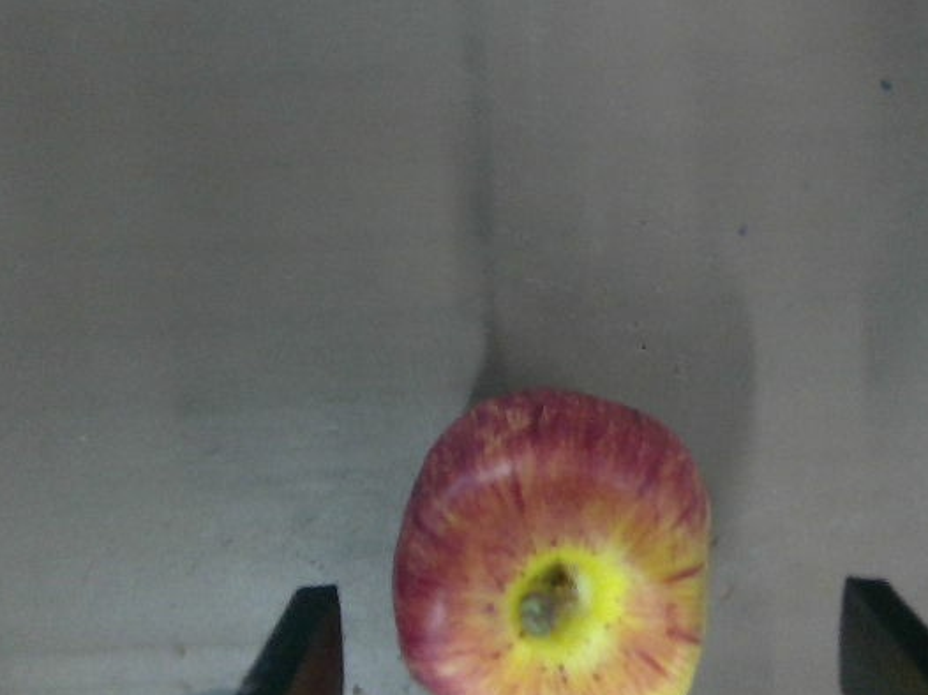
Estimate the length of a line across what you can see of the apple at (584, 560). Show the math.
True size ~ 5.7 cm
Opposite edges: (396, 560), (708, 560)
Apparent size = 708 - 396 = 312 px
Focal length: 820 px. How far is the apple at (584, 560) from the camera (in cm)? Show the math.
Distance = focal length * true size / apparent size = 820 * 5.7 / 312 = 15.0 cm
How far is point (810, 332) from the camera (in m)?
0.202
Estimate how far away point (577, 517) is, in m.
0.144
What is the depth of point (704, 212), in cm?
19.9
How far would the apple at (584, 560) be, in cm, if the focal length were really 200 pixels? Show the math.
Distance = focal length * true size / apparent size = 200 * 5.7 / 312 = 3.7 cm
